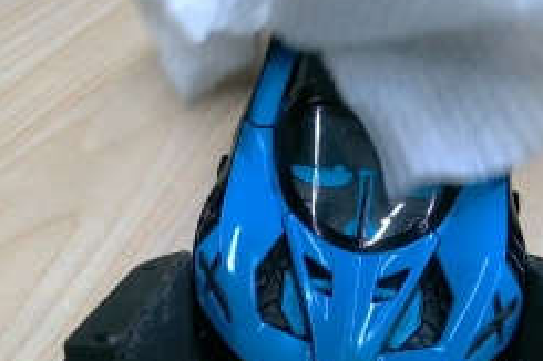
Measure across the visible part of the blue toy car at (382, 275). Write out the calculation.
Physical size ≈ 5.9 cm
Endpoints: (207, 202), (513, 331)
Size in pixels = sqrt((513 - 207)^2 + (331 - 202)^2) = 332 px
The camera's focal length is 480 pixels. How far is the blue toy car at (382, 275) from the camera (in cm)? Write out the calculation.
Distance from the camera = focal length * physical size / size in pixels = 480 * 5.9 / 332 = 8.5 cm
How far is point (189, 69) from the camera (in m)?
0.145
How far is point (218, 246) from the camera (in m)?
0.084
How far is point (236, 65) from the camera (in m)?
0.148
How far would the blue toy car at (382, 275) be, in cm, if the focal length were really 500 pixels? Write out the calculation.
Distance from the camera = focal length * physical size / size in pixels = 500 * 5.9 / 332 = 8.9 cm
